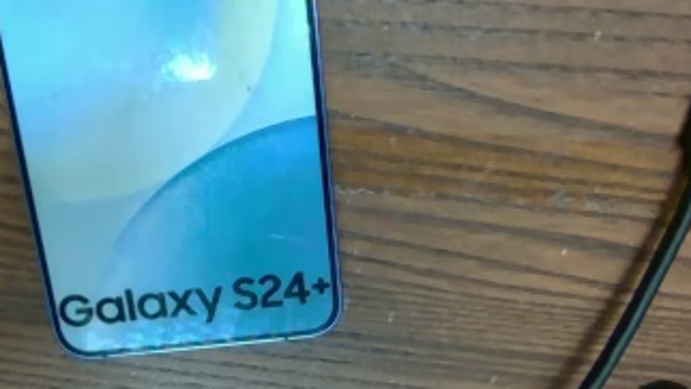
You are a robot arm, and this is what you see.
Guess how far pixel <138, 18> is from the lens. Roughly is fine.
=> 6 inches.
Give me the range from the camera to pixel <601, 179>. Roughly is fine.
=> 7 inches.
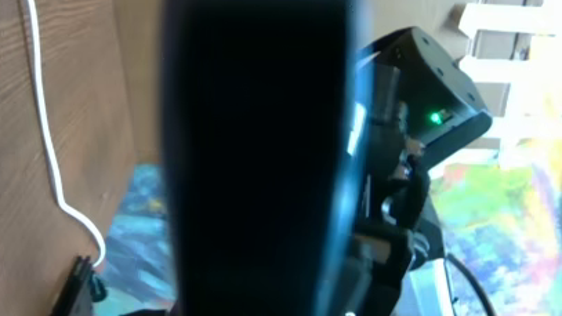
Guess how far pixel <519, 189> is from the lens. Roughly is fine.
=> 47 inches.
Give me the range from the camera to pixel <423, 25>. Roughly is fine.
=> 38 inches.
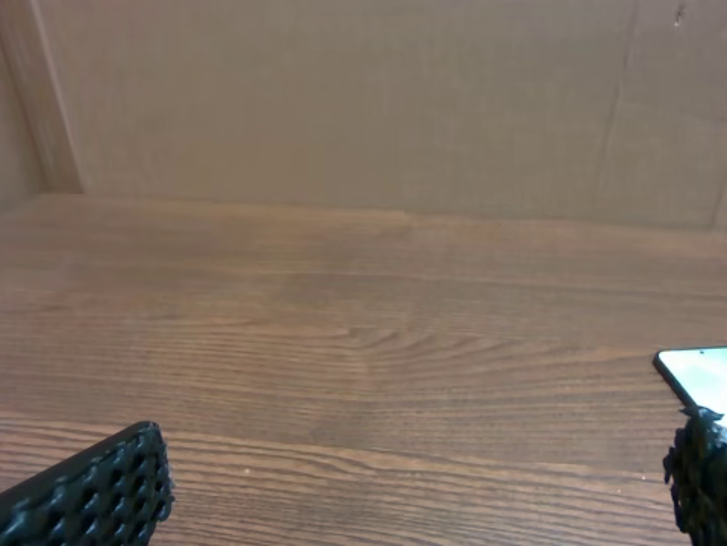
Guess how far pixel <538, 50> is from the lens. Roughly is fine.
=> 20 inches.
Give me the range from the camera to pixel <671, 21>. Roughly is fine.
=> 19 inches.
